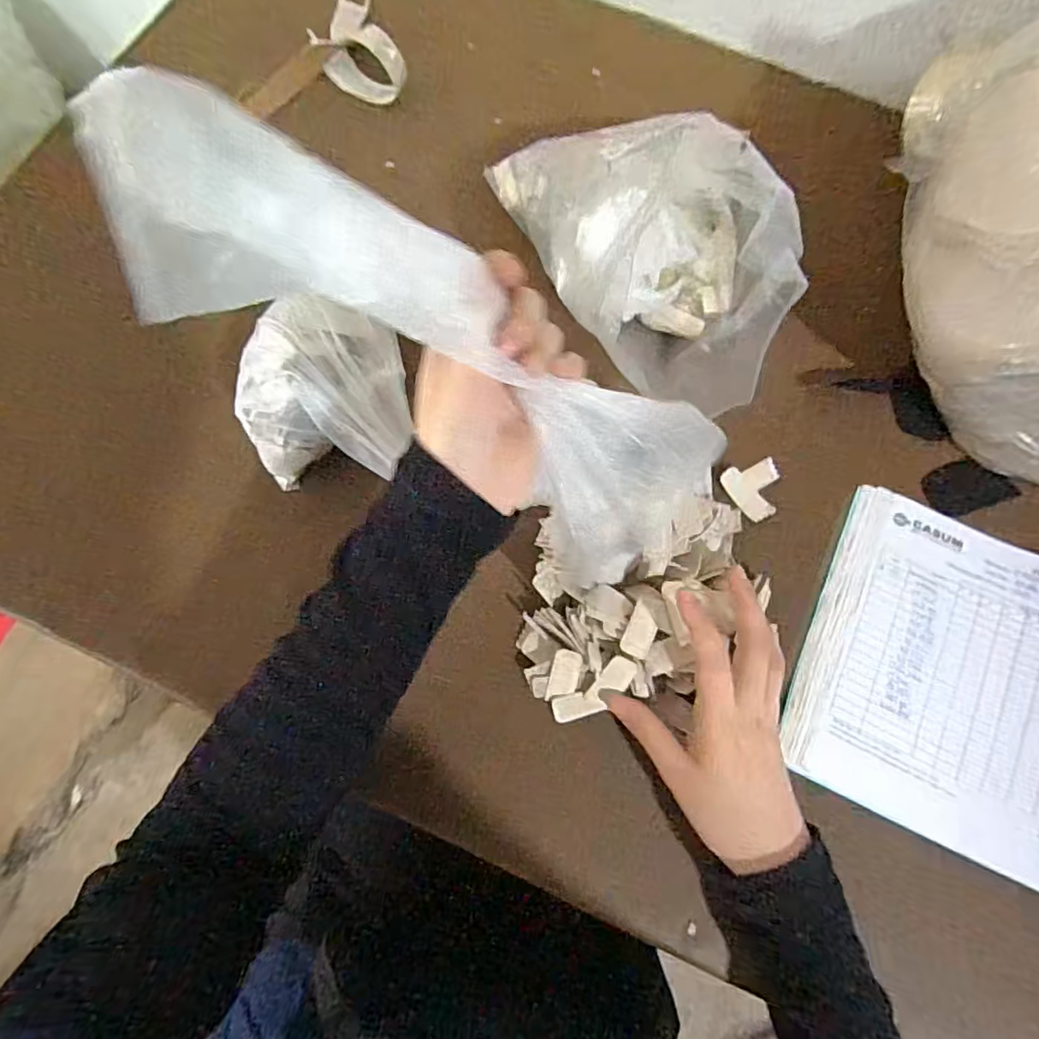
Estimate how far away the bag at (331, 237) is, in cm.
29.4
